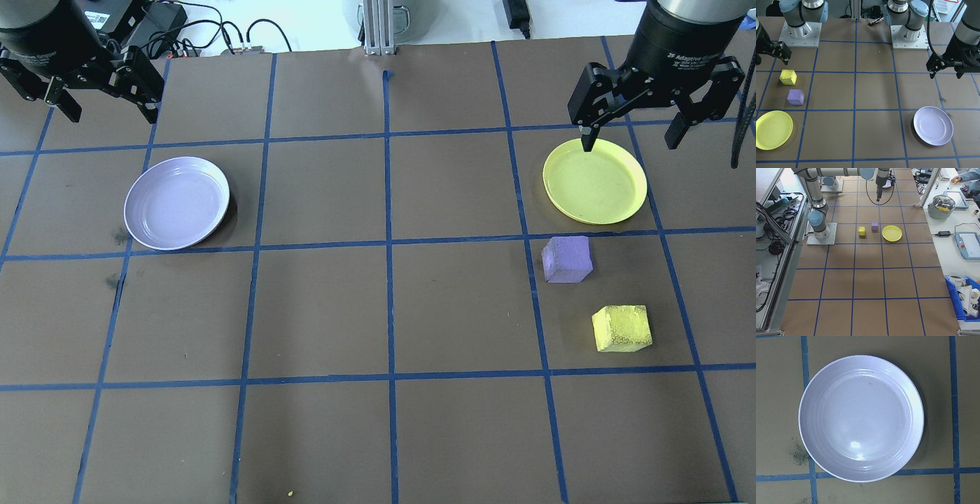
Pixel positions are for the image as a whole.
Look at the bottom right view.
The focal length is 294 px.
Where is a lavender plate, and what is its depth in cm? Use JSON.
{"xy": [861, 417], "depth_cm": 48.2}
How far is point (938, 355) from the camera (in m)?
0.470
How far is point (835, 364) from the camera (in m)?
0.458
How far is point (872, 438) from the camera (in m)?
0.484
